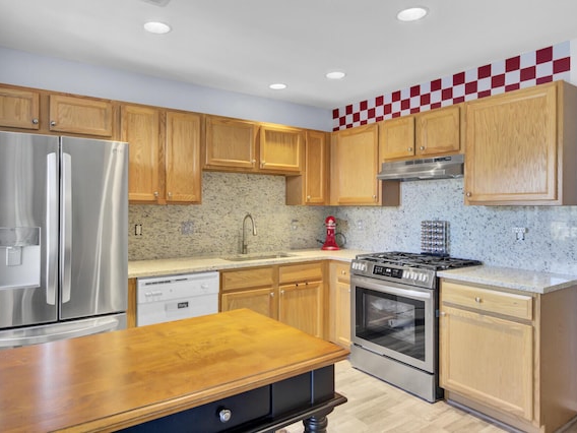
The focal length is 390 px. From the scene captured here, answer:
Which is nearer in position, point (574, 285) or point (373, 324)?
point (574, 285)

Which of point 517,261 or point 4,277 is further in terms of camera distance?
point 517,261

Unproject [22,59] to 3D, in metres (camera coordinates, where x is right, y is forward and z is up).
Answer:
(-1.91, 2.78, 1.13)

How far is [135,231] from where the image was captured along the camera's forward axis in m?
3.31

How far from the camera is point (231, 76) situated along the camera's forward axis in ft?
11.0

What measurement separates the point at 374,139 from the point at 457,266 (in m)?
1.40

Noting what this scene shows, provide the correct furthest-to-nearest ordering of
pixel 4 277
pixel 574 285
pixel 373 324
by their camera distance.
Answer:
pixel 373 324, pixel 574 285, pixel 4 277

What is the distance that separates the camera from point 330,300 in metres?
3.82

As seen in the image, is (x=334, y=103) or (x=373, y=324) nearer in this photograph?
(x=373, y=324)

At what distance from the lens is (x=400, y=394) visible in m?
2.95

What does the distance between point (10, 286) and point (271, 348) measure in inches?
69.5

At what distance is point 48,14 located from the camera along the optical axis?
225cm

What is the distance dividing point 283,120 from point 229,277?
183cm

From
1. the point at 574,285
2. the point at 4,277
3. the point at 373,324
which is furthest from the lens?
the point at 373,324

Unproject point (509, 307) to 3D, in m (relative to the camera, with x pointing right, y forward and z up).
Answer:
(1.32, 2.42, -0.55)

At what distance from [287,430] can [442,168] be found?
215cm

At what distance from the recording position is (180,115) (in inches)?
127

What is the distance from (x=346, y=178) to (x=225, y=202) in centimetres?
125

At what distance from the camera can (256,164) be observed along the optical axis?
369 cm

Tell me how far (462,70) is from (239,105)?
198 cm

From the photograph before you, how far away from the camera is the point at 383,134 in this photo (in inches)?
143

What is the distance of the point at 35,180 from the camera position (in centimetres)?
227

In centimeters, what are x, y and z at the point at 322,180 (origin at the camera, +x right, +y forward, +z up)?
(35, 415, 38)
